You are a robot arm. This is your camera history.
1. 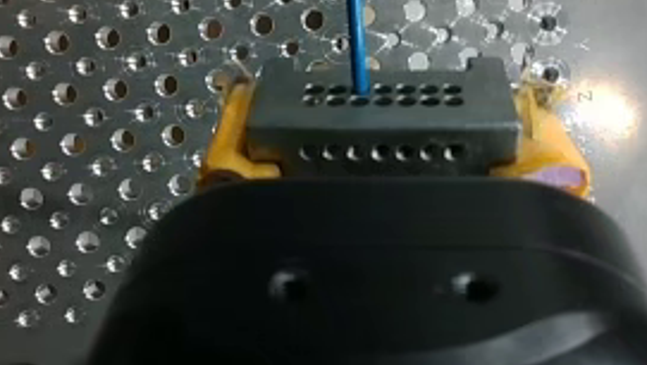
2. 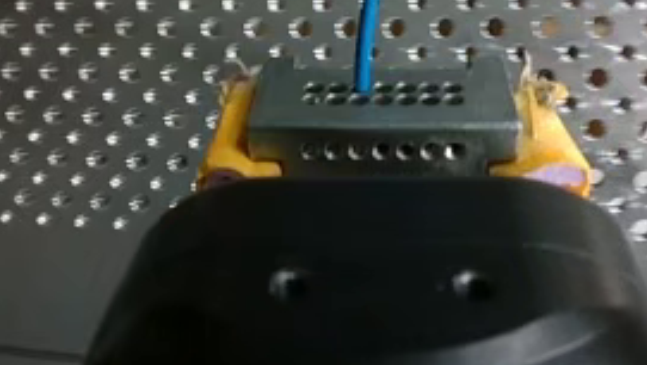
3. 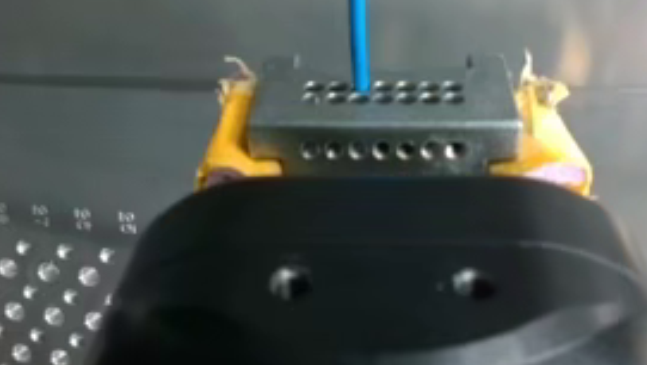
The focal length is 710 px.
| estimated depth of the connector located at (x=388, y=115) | 12.3 centimeters |
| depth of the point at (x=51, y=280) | 30.5 centimeters |
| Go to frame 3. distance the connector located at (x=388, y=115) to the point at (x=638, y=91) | 12.2 centimeters |
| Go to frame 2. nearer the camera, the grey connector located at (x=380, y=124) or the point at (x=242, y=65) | the grey connector located at (x=380, y=124) |
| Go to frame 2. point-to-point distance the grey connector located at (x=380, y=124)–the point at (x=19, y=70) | 26.7 centimeters |
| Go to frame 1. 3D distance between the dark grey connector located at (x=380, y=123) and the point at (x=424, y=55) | 16.5 centimeters |
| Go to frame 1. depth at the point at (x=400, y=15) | 27.5 centimeters |
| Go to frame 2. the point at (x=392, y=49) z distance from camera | 29.3 centimeters |
